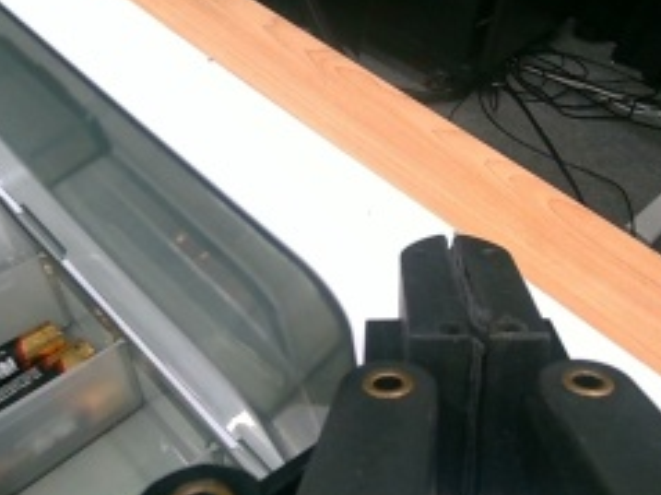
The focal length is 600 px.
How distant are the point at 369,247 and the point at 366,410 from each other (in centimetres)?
22.7

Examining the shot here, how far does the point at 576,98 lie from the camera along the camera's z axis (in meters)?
1.654

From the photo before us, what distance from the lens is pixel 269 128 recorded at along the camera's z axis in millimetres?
351

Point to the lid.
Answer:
(92, 194)

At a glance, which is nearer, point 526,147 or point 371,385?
point 371,385

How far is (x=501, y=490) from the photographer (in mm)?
78

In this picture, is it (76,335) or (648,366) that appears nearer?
(76,335)

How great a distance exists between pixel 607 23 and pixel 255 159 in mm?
1859

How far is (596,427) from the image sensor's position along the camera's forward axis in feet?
0.196

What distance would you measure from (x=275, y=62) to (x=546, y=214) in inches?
8.63

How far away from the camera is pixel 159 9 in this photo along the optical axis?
47.1 centimetres

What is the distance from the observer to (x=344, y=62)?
44.4 cm

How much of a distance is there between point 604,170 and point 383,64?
0.637 metres

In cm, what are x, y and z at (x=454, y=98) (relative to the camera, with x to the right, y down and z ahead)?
(33.5, -40.0, 158.5)

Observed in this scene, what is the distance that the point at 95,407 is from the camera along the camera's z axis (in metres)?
0.209

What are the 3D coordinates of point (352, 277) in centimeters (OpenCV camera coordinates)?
(1.1, 1.4, 27.9)

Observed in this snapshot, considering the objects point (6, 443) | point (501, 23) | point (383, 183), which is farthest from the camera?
point (501, 23)

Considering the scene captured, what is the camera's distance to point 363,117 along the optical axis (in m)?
0.399
